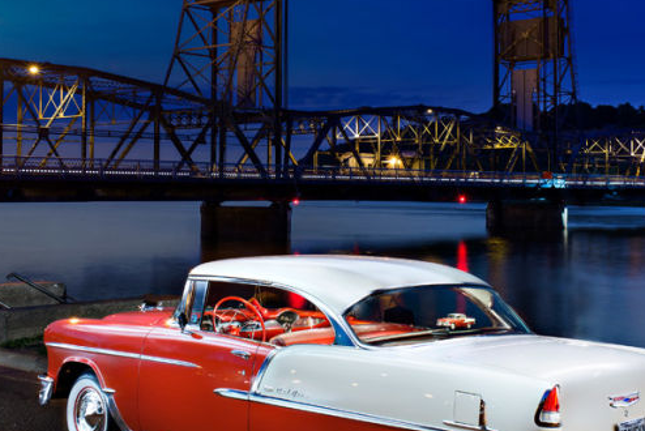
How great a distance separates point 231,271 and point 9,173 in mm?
52225

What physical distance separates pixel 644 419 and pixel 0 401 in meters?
7.32

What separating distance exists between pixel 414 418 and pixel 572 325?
31.4 meters

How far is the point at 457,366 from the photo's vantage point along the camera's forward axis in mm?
5335

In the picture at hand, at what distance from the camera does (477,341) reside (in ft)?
20.2

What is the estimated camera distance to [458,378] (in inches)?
207

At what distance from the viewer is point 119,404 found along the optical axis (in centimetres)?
760

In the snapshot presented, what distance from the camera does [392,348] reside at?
5.86 metres

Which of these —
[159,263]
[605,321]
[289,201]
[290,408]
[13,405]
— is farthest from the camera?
[289,201]

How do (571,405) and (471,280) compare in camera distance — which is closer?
(571,405)

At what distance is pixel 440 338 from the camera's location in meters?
6.32

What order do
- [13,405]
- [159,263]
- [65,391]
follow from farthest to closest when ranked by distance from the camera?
[159,263] > [13,405] > [65,391]

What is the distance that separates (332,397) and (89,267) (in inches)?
2248

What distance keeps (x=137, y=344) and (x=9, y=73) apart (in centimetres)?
6311

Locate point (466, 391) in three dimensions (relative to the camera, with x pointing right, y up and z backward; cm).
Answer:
(79, -96, -519)

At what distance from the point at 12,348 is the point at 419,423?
9.26 m

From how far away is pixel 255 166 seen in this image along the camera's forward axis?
79.4 metres

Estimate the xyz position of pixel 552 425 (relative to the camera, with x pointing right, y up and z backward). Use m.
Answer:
(1.21, -1.10, -4.96)

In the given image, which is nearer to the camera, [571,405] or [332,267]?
[571,405]

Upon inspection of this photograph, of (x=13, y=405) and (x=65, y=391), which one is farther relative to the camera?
(x=13, y=405)

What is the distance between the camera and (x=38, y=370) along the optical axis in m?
12.1

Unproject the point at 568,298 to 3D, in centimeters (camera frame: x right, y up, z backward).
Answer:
(1183, -397, -4491)

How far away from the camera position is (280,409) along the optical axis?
20.2 ft
